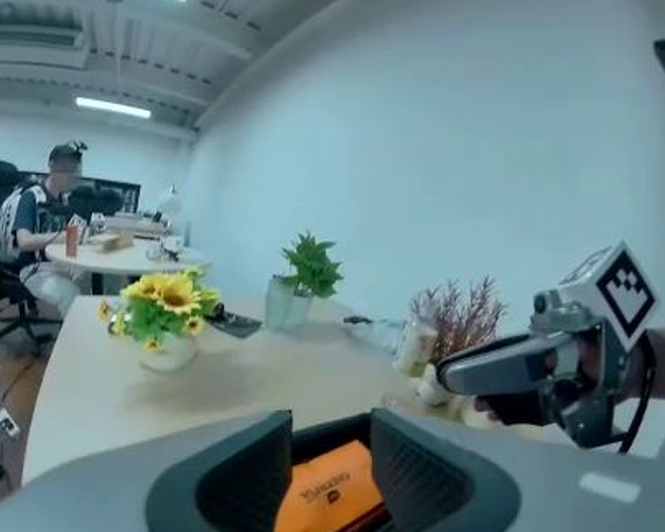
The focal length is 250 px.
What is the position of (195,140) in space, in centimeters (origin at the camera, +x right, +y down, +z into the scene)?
(-254.3, -239.4, 411.5)

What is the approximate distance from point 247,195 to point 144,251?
1.11 meters

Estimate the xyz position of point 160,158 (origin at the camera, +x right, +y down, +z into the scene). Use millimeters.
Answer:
(-3306, -2151, 4126)

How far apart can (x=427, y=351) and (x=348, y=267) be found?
84.5 centimetres

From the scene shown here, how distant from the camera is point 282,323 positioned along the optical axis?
711 mm

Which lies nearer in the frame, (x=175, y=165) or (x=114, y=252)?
(x=114, y=252)

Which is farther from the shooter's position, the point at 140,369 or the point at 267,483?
the point at 140,369

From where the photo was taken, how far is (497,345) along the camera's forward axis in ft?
0.66

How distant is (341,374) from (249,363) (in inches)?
8.26

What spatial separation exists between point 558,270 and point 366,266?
30.11 inches

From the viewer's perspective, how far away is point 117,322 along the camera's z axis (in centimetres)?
32.4

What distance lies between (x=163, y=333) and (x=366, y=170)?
110.6 centimetres

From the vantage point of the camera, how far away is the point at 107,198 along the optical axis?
12.166 feet

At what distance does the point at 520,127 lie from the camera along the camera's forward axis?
0.69m

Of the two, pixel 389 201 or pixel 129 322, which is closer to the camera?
pixel 129 322

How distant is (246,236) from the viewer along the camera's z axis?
7.086 ft

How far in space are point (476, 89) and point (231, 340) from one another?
1219mm

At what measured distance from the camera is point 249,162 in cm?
222.1

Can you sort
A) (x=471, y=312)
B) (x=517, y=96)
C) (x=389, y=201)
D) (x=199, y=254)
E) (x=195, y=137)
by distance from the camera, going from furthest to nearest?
(x=195, y=137) → (x=199, y=254) → (x=389, y=201) → (x=517, y=96) → (x=471, y=312)

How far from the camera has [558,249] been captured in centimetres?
60.5

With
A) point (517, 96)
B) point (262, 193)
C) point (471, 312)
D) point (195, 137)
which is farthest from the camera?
point (195, 137)

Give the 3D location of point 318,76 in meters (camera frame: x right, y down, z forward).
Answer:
(-0.095, -1.328, 1.537)

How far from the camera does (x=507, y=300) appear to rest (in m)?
0.71
